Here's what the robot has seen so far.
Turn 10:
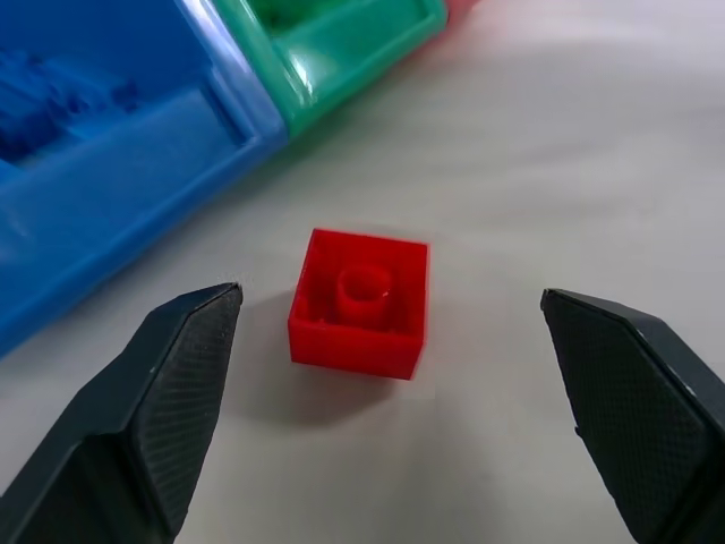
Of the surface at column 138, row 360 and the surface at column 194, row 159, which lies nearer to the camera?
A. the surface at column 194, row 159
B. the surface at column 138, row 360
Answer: B
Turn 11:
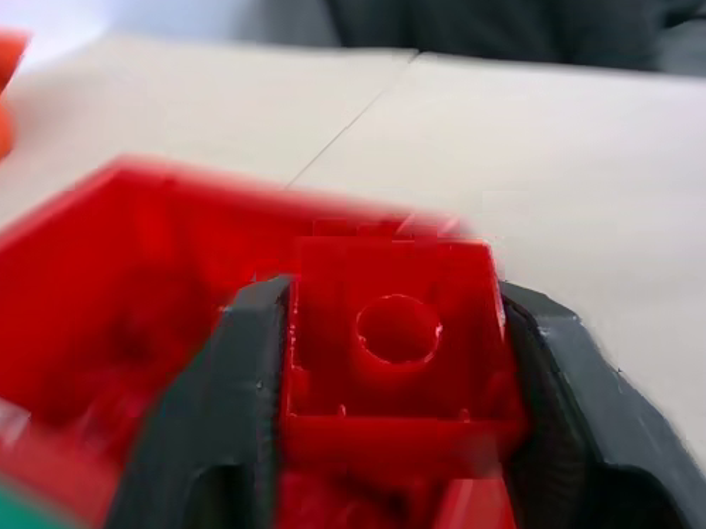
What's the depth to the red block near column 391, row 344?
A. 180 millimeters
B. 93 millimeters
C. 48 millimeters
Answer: B
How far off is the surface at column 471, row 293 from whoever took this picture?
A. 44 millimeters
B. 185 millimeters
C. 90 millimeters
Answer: C
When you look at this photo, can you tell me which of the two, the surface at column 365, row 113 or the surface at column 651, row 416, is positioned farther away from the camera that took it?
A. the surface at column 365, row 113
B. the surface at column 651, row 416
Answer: A
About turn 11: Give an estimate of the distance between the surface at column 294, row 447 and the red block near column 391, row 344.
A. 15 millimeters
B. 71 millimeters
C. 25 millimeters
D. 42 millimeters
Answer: C
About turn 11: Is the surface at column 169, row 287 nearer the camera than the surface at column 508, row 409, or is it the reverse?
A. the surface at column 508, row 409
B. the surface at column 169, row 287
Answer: A
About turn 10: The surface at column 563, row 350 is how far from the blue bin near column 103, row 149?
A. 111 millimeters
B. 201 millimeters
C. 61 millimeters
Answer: A
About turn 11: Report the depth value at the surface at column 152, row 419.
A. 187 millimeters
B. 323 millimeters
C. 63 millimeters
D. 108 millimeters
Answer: C
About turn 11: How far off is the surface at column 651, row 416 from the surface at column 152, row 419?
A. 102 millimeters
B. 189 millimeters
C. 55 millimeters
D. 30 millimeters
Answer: C
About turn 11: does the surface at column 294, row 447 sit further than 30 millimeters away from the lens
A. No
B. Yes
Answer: B
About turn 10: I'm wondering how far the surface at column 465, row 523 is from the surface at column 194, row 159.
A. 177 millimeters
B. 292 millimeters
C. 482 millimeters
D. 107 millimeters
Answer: D
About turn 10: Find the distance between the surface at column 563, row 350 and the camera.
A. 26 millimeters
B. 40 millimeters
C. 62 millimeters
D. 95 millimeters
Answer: D
